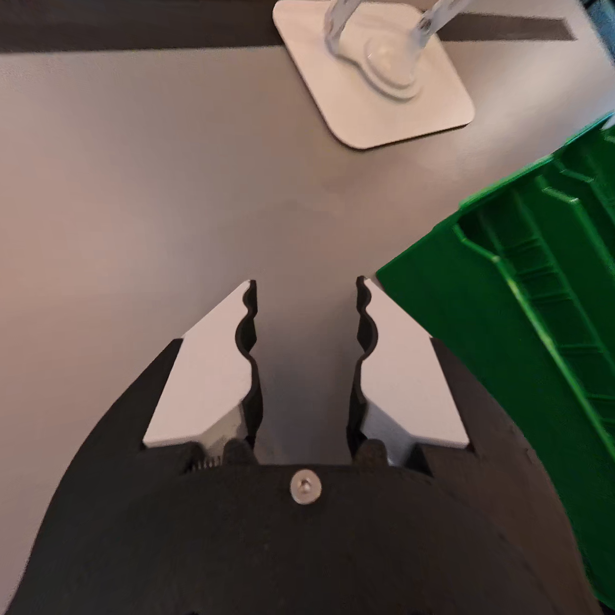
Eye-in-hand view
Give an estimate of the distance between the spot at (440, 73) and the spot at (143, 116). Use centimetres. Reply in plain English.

The vector from the spot at (440, 73) to the spot at (143, 116) has a length of 34.8 cm.

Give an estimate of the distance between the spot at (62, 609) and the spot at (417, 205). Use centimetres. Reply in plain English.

The vector from the spot at (62, 609) to the spot at (417, 205) has a length of 31.2 cm.

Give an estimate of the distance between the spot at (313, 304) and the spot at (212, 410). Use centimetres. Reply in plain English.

The vector from the spot at (313, 304) to the spot at (212, 410) has a length of 14.6 cm.

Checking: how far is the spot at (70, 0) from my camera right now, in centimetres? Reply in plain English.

In camera coordinates, the spot at (70, 0) has a depth of 18.9 cm.

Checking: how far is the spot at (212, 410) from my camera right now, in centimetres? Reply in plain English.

The camera is separated from the spot at (212, 410) by 6.7 cm.

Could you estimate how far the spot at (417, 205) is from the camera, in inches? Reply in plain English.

Measured from the camera, the spot at (417, 205) is 10.5 in away.

